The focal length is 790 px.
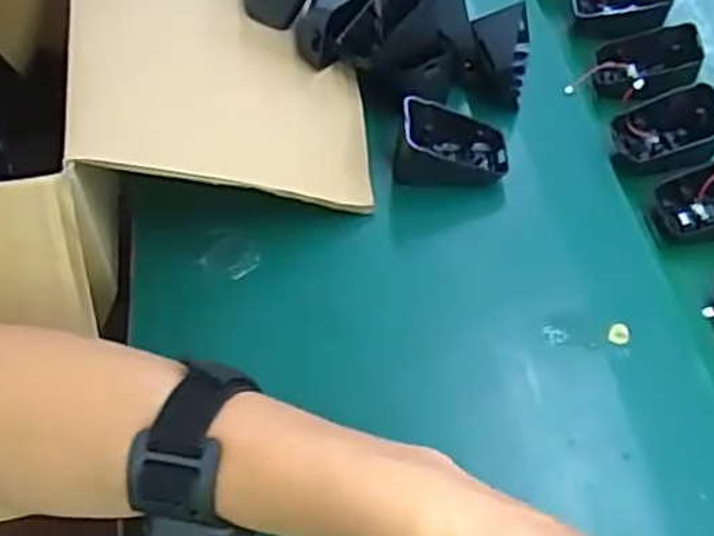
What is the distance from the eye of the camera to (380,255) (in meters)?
0.47

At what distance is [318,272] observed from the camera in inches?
17.82

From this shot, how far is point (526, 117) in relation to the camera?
52.1 centimetres

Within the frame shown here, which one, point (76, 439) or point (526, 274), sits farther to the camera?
point (526, 274)

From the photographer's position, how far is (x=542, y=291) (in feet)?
1.44

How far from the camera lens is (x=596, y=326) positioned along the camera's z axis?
42.6cm

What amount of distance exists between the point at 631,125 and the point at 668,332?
0.15 meters

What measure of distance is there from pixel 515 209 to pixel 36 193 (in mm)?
268

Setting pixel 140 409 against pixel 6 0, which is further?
pixel 6 0

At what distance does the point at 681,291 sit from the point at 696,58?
0.17m

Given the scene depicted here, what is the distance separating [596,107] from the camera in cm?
54.2

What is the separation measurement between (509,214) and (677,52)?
7.01 inches

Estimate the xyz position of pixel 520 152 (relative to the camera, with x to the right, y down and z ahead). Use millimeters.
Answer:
(104, -74, 500)

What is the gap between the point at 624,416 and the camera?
1.293 feet

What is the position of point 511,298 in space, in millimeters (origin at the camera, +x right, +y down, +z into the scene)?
(86, 17, 437)

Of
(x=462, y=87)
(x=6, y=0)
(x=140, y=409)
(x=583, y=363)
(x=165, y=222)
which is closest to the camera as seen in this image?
(x=140, y=409)

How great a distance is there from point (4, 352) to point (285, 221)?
7.60 inches

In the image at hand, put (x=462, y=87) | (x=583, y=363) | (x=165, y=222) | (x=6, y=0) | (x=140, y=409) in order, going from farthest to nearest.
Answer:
(x=6, y=0), (x=462, y=87), (x=165, y=222), (x=583, y=363), (x=140, y=409)

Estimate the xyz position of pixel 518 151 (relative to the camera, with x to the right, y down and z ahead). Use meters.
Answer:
(0.103, -0.075, 0.500)

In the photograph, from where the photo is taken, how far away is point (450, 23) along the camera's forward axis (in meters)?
0.53

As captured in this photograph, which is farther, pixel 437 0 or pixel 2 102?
pixel 2 102

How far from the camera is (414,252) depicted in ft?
1.53

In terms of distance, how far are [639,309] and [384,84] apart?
0.676ft
